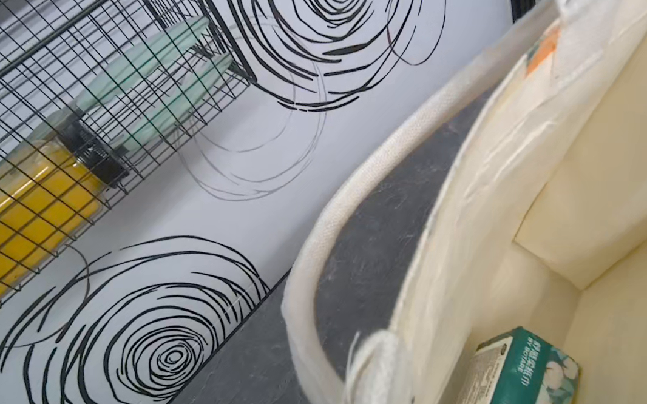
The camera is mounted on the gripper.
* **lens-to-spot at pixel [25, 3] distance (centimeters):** 34
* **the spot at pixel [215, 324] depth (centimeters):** 58
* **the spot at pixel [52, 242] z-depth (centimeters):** 26
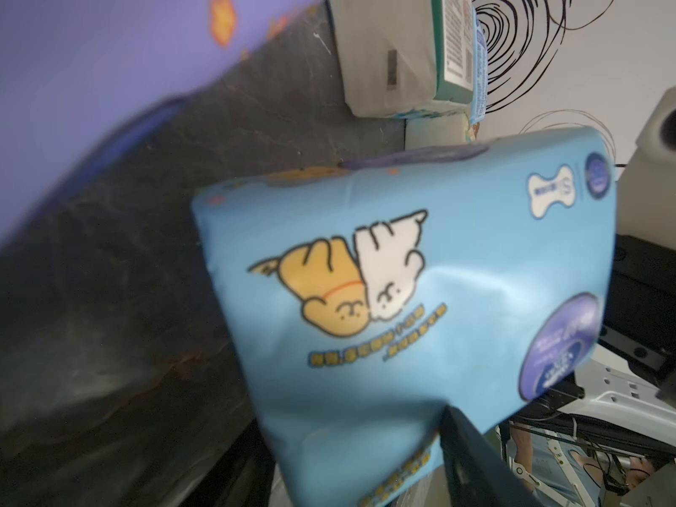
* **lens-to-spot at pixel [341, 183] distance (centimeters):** 6
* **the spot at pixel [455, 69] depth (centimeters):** 17
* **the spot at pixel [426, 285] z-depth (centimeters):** 7
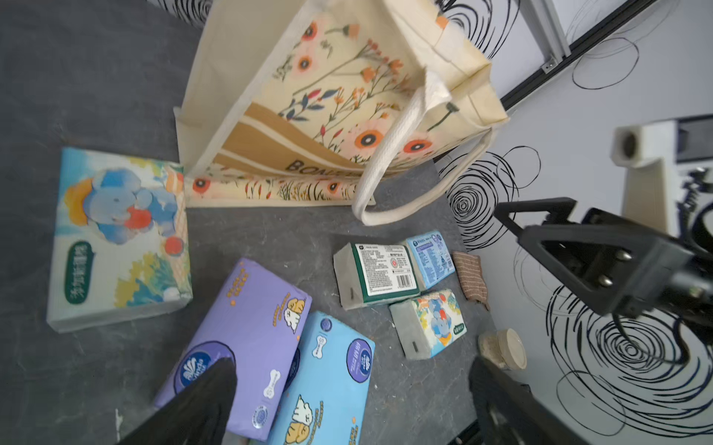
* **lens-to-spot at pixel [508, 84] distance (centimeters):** 73
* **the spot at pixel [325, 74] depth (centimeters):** 21
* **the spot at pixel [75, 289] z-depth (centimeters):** 18
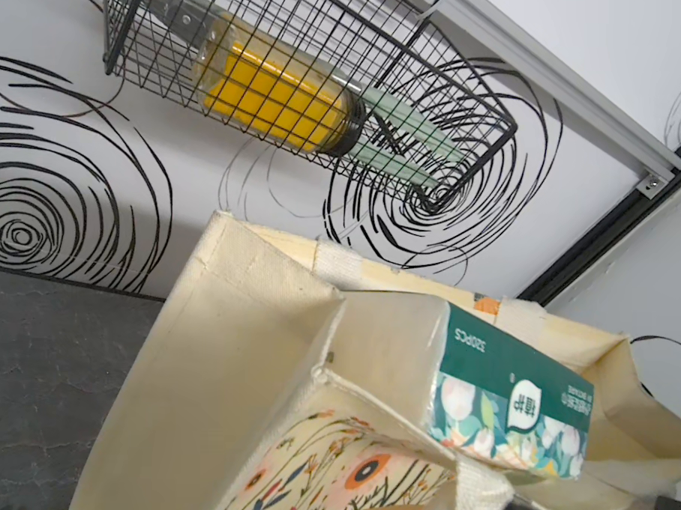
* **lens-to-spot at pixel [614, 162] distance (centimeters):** 75
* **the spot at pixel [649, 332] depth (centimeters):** 79
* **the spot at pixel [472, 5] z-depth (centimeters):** 46
